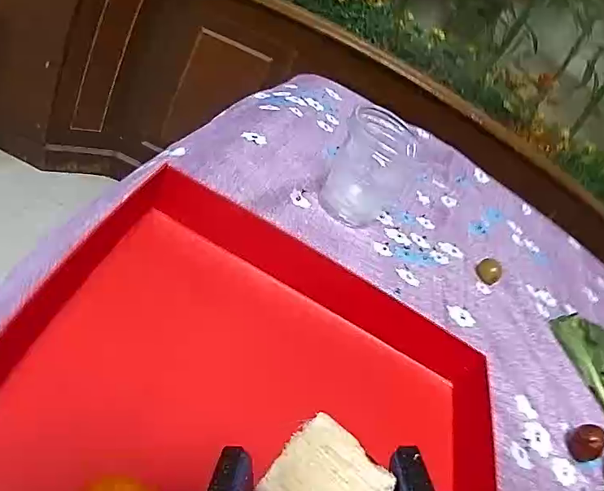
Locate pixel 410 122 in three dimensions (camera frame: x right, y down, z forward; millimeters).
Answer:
(294, -345, 1334)

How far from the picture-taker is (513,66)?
4.178 feet

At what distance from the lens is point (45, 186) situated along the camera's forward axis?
1418 mm

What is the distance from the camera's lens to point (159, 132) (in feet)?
4.950

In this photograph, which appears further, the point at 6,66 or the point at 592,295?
the point at 6,66

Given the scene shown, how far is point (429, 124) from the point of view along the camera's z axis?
1325 mm

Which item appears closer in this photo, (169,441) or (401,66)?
(169,441)

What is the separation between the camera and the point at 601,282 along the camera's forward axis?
668 mm

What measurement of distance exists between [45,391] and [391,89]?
126.6cm

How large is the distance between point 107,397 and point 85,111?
1.446 metres

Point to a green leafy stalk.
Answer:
(599, 370)

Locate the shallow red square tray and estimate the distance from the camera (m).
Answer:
(193, 300), 0.259 m

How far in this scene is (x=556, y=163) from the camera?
1330mm

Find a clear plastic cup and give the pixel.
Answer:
[367,165]

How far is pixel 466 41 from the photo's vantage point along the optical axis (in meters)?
1.275

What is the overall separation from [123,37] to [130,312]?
1334mm

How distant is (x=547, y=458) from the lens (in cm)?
30.9

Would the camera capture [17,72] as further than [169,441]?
Yes

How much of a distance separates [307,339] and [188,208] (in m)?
0.104

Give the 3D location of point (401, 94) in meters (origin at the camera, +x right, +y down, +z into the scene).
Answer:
(0.263, -0.417, 1.299)
